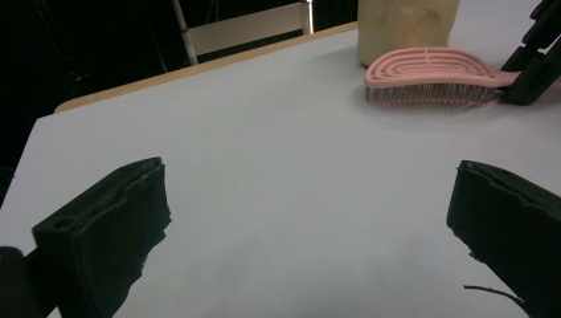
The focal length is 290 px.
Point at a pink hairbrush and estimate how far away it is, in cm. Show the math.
Pixel: (431, 74)
Edges: (365, 76), (516, 76)
Size in pixels = 516 − 365 = 151 px
Physical size ≈ 13.3 cm
Distance = focal length × physical size / size in pixels = 290 × 13.3 / 151 = 25.5 cm
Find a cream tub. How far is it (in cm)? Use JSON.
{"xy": [405, 21], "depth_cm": 28.2}
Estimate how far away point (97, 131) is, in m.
0.305
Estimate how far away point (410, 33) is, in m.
0.288
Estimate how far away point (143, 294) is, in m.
0.158
